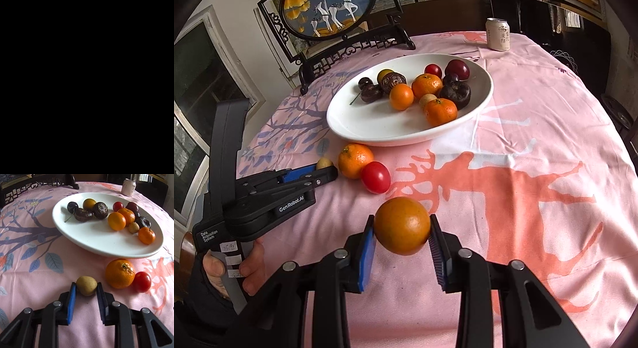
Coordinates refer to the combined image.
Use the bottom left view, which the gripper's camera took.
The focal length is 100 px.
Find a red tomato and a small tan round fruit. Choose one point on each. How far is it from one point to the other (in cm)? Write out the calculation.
Red tomato: pixel (142, 282), depth ≈ 11.5 cm
Small tan round fruit: pixel (86, 285), depth ≈ 11.2 cm
Offset across the image ≈ 7.4 cm
Depth offset = 11.5 − 11.2 = 0.3 cm
Total distance = √(offset across the image² + depth offset²) = √(7.4² + 0.3²) = 7.4 cm
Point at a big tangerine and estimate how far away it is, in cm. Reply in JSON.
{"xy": [120, 273], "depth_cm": 11.3}
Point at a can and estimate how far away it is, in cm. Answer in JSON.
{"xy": [128, 187], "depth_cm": 34.9}
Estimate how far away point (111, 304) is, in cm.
7.7
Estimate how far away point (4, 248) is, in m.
0.160
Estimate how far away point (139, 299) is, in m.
0.124
